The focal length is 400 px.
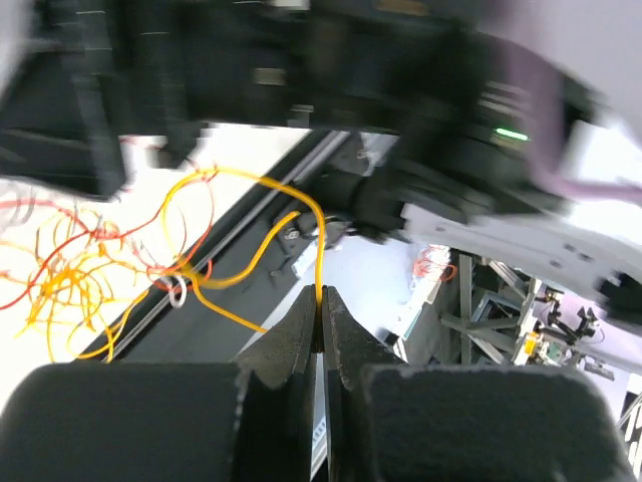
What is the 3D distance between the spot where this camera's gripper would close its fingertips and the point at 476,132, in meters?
0.10

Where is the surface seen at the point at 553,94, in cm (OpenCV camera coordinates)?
(9.7, -6.4, 16.4)

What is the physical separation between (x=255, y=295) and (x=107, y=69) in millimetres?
371

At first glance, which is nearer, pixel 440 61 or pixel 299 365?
pixel 299 365

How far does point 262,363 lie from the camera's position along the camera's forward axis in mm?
77

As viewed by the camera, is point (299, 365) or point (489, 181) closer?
point (299, 365)

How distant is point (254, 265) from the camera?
477 millimetres

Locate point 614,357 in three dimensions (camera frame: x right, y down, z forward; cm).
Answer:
(234.4, 89.0, 313.5)

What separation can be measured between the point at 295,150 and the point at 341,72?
1.076 ft

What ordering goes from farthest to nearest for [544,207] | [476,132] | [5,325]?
[5,325], [544,207], [476,132]

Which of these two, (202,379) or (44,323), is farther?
(44,323)

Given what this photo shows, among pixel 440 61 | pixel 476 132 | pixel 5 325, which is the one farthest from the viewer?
pixel 5 325

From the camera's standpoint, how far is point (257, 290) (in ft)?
1.62

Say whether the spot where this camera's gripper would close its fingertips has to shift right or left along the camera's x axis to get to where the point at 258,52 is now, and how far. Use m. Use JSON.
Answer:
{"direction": "left", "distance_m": 0.027}

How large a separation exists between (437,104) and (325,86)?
5.1 cm

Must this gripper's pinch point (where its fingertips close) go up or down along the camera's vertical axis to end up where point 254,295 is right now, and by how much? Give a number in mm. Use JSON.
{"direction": "down", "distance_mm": 43}

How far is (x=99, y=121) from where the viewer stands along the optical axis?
157 millimetres

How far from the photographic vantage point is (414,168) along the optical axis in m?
0.18

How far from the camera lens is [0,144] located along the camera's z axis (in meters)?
0.17

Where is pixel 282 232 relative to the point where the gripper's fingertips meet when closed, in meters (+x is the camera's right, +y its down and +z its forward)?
(-0.050, -0.036, 0.348)

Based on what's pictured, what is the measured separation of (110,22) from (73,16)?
1.3 cm

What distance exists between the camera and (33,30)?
0.14 m

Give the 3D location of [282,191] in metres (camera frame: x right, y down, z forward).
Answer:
(-0.050, -0.068, 0.481)

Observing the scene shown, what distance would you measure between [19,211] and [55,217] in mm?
23

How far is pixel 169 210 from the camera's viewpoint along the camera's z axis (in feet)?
1.21

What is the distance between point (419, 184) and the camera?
0.616 ft

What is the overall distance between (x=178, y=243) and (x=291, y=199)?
0.16m
